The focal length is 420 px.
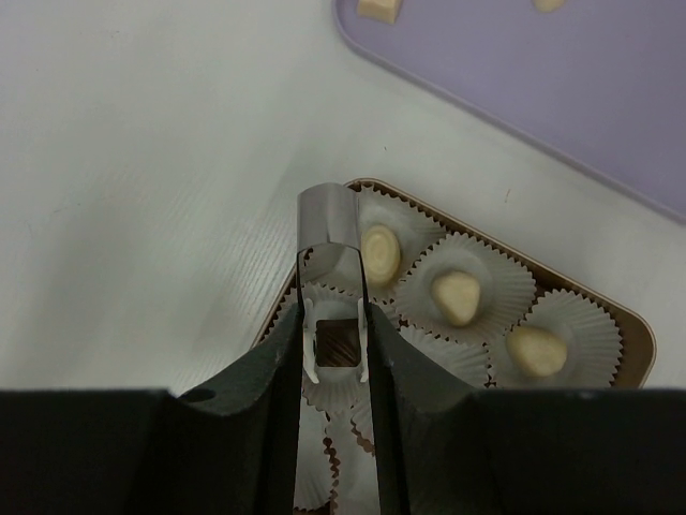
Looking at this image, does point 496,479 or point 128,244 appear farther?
point 128,244

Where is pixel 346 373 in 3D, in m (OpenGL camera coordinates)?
(0.003, -0.068, -0.247)

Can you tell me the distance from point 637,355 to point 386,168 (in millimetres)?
177

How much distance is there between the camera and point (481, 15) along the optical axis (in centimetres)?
27.9

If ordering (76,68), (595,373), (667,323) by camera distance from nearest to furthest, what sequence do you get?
(595,373), (667,323), (76,68)

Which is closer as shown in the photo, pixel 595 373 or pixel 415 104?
pixel 595 373

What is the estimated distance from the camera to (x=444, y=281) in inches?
10.00

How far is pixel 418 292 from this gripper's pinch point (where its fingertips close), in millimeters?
114

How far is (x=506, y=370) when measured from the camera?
246 millimetres

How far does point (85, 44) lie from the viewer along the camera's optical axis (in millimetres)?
290

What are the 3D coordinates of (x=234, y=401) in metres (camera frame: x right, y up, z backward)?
(-0.019, -0.025, -0.074)

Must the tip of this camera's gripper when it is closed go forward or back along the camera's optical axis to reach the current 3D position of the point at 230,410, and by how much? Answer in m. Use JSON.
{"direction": "back", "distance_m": 0.082}

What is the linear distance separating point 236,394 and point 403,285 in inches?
7.00

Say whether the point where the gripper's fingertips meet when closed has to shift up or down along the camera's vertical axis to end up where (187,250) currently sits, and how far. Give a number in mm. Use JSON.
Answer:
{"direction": "up", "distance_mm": 26}

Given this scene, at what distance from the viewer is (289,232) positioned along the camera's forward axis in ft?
0.91

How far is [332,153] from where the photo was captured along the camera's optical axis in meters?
0.28

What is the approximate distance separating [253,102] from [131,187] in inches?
3.97

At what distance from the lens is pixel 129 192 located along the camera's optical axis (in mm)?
282

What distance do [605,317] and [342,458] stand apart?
0.556 feet

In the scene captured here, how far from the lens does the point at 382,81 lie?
28.0 centimetres

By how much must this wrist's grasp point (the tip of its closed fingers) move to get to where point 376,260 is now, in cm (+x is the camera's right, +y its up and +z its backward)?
(2.3, 2.0, -10.3)

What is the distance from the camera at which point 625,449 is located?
0.03 meters

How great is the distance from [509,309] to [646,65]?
7.42 inches

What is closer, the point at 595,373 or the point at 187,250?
the point at 595,373

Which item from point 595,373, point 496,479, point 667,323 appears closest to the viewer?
point 496,479

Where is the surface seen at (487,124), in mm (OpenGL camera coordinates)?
(97, 88, -276)

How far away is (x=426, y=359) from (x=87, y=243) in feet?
0.87
